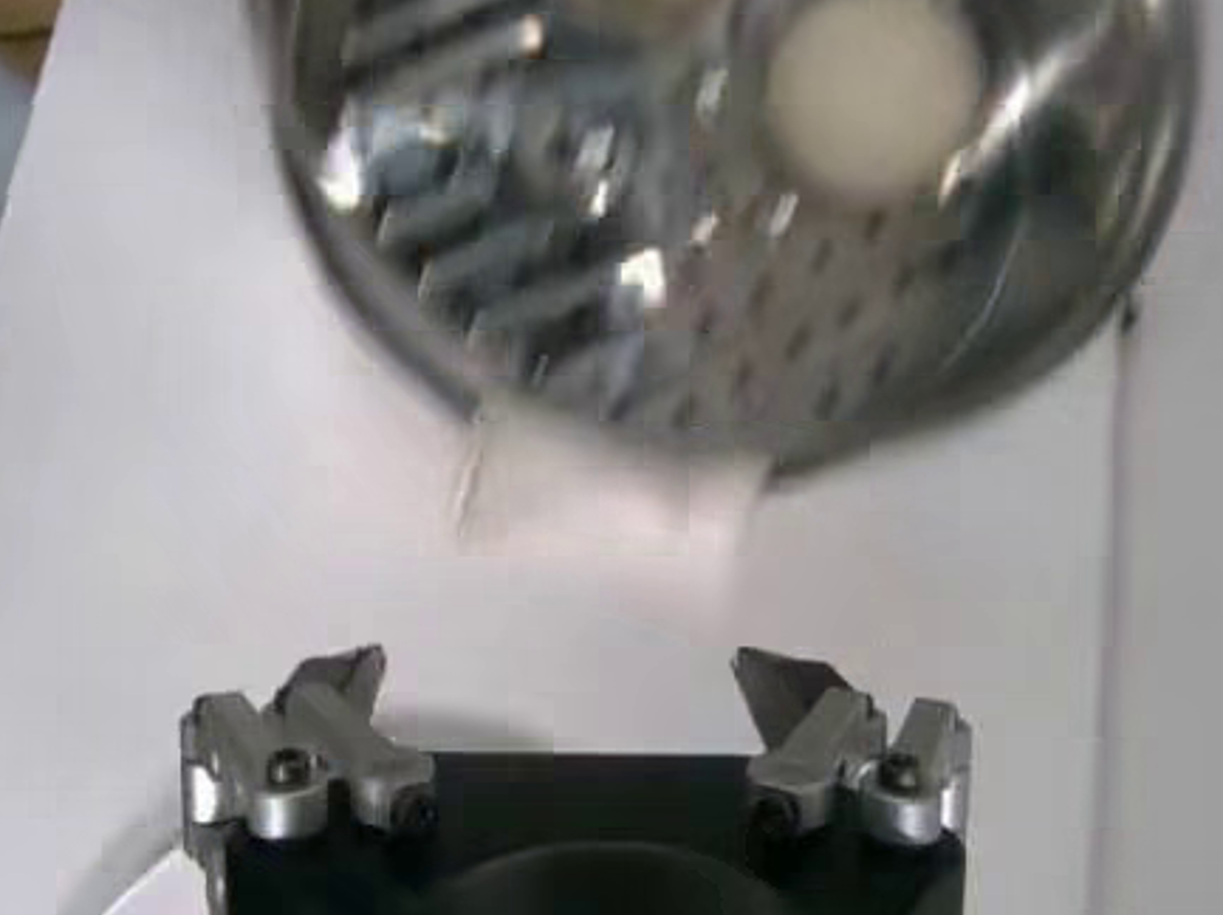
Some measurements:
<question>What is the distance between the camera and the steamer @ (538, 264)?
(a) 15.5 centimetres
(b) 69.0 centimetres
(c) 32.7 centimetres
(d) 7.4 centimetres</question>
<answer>c</answer>
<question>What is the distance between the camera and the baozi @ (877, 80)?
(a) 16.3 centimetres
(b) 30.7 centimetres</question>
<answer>b</answer>
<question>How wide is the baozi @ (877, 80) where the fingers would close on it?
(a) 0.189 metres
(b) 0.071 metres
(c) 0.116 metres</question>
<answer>b</answer>
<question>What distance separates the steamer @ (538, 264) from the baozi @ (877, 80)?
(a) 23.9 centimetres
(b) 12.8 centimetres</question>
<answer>b</answer>
